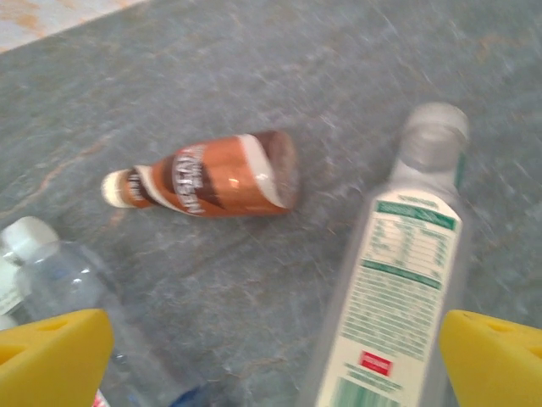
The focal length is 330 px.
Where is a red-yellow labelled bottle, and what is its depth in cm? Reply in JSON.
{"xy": [246, 174], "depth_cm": 20.9}
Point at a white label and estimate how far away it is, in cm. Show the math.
Pixel: (386, 332)
Opposite edges: (347, 293), (437, 316)
Apparent size = sqrt((437 - 347)**2 + (316 - 293)**2) = 93 px
Actual size ~ 4.0 cm
Distance from the camera = focal length * actual size / apparent size = 330 * 4.0 / 93 = 14.2 cm
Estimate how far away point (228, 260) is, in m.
0.253
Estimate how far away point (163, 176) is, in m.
0.240
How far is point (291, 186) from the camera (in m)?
0.233
